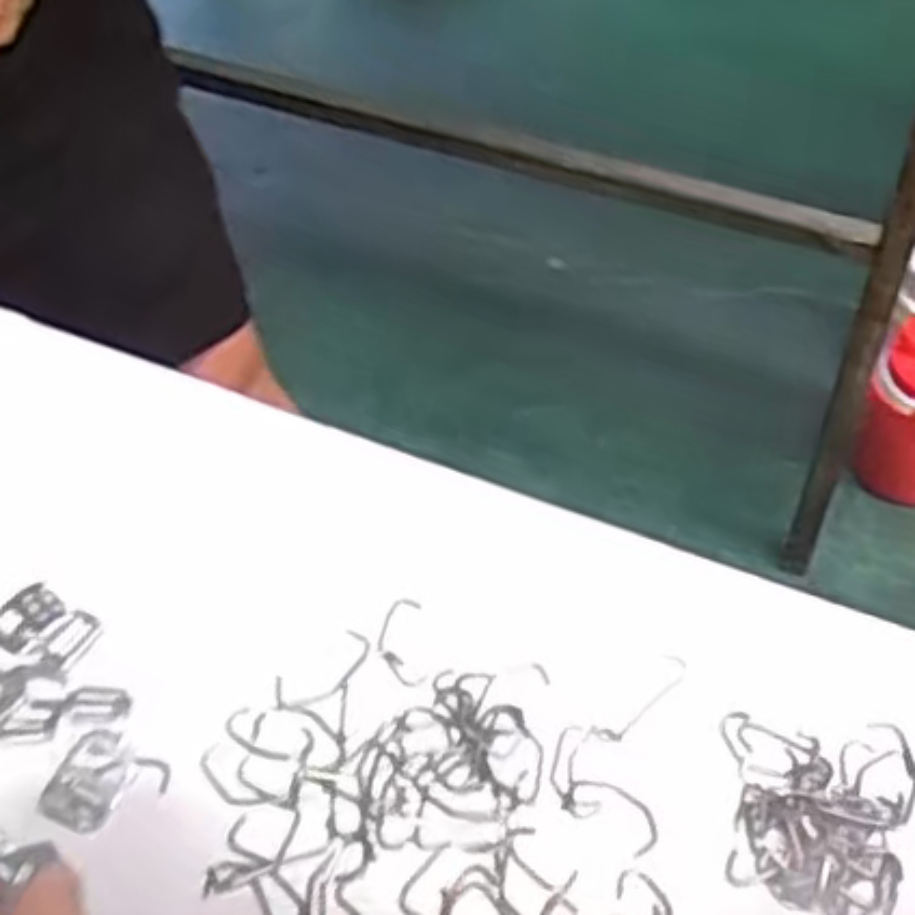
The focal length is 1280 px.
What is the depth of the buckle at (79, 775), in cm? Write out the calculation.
Edge pixels: (121, 733), (64, 827)
Real size ≈ 4.0 cm
Size in pixels = √((121 - 64)² + (827 - 733)²) = 110 px
Depth = focal length × real size / size in pixels = 1280 × 4.0 / 110 = 46.5 cm
